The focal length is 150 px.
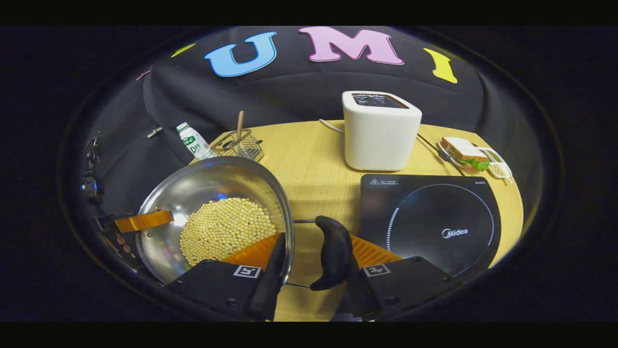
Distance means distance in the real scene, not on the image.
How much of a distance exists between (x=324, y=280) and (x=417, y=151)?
1.270 ft

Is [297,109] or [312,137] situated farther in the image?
[297,109]

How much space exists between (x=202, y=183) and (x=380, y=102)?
1.292ft

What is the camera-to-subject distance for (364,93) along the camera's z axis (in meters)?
0.262

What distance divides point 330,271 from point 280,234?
2.57 inches

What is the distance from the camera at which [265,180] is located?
0.161 metres

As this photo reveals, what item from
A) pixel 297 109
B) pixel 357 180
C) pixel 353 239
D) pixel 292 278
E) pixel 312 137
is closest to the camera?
pixel 353 239

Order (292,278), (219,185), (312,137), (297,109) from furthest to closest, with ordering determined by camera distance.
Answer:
(297,109) → (312,137) → (219,185) → (292,278)

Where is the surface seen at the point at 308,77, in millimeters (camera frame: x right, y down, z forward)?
(-3, -502, 427)

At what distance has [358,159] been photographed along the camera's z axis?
0.265 meters

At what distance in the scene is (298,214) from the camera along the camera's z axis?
259mm

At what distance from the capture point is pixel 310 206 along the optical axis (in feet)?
0.873

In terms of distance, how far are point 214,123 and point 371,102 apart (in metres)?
0.841

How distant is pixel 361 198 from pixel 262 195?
5.44 inches

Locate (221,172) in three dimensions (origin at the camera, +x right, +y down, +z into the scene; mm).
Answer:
(-139, -24, 198)

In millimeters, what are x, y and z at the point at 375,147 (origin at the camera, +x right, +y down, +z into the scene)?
(114, -75, 226)

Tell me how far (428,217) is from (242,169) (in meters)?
0.271

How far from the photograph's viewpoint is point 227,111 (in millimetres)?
576

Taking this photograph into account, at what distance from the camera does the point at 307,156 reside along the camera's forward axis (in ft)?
1.224

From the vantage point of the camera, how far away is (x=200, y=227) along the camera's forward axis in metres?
0.184

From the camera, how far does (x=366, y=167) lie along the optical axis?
27.6cm

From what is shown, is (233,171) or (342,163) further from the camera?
(342,163)

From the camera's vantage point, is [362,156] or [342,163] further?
[342,163]
